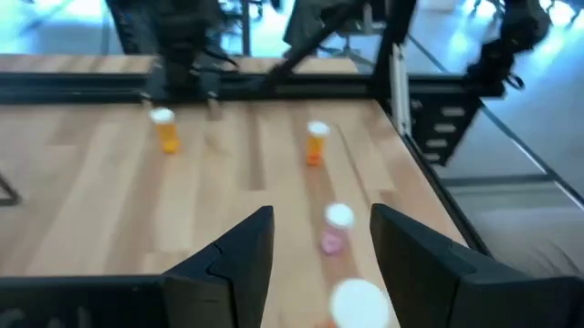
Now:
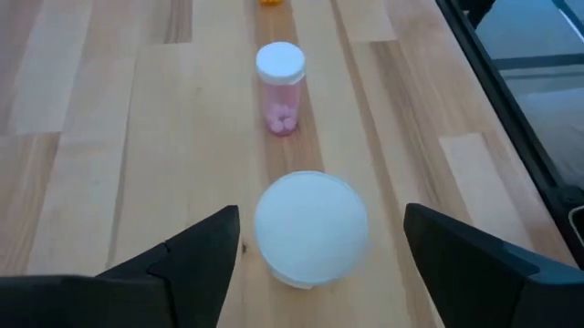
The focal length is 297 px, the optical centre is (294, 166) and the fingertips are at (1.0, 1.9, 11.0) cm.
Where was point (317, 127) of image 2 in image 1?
[351, 248]
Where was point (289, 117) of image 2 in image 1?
[336, 243]
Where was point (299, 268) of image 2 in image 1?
out of view
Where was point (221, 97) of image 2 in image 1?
[289, 228]
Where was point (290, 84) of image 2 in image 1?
[345, 228]
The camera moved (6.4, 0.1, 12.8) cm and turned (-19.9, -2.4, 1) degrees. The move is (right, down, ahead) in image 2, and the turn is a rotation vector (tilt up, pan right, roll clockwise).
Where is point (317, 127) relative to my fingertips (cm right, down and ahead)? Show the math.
Match in image 1: (351, 248)
Lens distortion: small
Without the rotation = (351, 248) rotated by (19.9, 2.4, -1) degrees = (363, 142)
Disparity in x = 363 − 317 = 46 px
Pixels from centre = 363 − 294 = 69 px
Depth = (focal length × move right − pixels from centre × move ahead) / disparity = (297 × 6.4 − 69 × 12.8) / 46 = (1900.8 − 883.2) / 46 = 1017.6 / 46 = 22.1 cm
Right of the camera = (x − centre x) × depth / focal length = (317 − 294) × 22.1 / 297 = 1.7 cm
Down from the camera = (y − centre y) × depth / focal length = (127 − 166) × 22.1 / 297 = -2.9 cm
From the fingertips = (right, down, depth) − fingertips = (1.7, -2.9, 22.1) − (1.0, 1.9, 11.0) = (0.7, -4.8, 11.1) cm
Would the fingertips close on that exact spot? no
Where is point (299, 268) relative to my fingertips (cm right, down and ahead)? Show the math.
Match in image 1: out of view, so can't triangulate
Estimated depth ≈ 10.8 cm
Right of the camera = (x − centre x) × depth / focal length = (299 − 294) × 10.8 / 297 = 0.2 cm
Down from the camera = (y − centre y) × depth / focal length = (268 − 166) × 10.8 / 297 = 3.7 cm
From the fingertips = (right, down, depth) − fingertips = (0.2, 3.7, 10.8) − (1.0, 1.9, 11.0) = (-0.8, 1.8, -0.2) cm
Would the fingertips close on that exact spot? maybe
